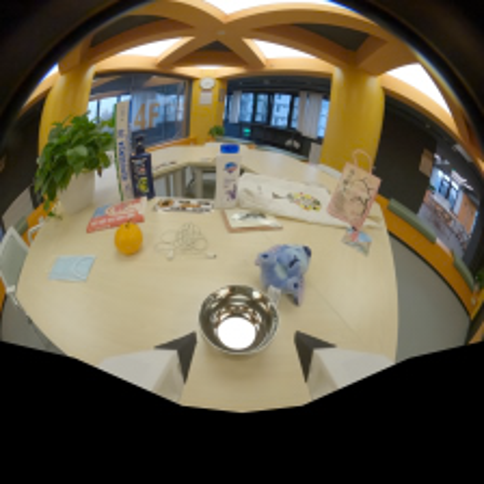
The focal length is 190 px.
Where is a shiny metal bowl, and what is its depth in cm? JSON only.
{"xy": [238, 318], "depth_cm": 26.6}
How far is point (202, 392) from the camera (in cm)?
19.4
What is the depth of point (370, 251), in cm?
49.4
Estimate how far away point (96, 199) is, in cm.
60.4
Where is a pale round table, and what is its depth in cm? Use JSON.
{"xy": [98, 307], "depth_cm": 26.6}
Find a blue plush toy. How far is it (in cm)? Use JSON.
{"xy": [284, 269], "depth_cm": 32.5}
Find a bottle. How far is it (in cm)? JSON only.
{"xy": [227, 173], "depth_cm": 52.5}
